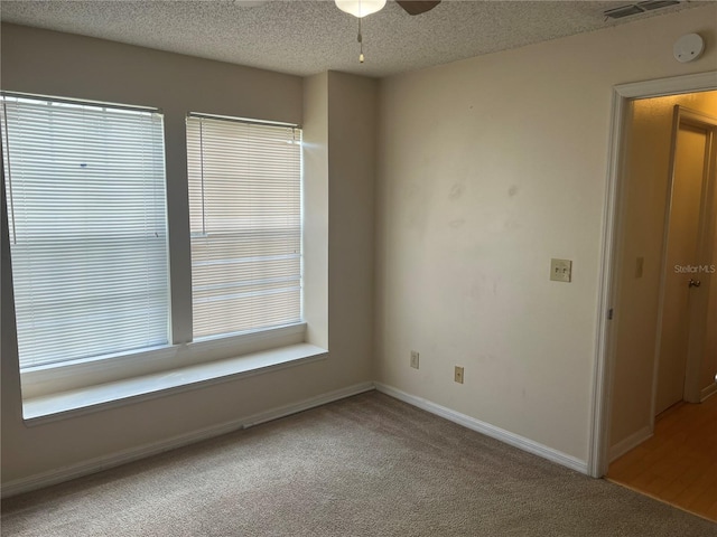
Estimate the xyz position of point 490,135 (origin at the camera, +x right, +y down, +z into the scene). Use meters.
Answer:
(0.82, -0.83, 3.22)

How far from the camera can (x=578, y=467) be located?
9.60ft

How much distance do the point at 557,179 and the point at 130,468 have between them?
9.59ft

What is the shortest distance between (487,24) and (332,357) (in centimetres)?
247

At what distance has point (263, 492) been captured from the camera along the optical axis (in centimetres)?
269

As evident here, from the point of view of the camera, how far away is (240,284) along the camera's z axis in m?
3.72

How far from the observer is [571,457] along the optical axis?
2963 mm

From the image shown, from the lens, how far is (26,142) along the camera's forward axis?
279 centimetres

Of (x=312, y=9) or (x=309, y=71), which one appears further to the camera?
(x=309, y=71)

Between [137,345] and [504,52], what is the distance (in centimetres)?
291

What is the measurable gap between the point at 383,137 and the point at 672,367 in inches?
107

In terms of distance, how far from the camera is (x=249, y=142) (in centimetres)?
366

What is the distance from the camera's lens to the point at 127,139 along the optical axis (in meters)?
3.11

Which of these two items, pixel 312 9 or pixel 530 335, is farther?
pixel 530 335

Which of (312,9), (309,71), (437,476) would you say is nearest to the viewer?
(312,9)

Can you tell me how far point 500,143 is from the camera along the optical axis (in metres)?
3.18

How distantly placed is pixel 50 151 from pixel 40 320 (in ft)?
3.12

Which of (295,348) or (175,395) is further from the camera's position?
(295,348)

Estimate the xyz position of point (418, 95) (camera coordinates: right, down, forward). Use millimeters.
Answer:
(420, -1213, 3617)

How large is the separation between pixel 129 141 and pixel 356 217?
1.63m

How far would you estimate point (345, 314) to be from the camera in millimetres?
3959

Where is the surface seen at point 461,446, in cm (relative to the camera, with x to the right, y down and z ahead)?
(64, 111, 321)

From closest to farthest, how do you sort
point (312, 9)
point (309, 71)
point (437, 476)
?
1. point (312, 9)
2. point (437, 476)
3. point (309, 71)
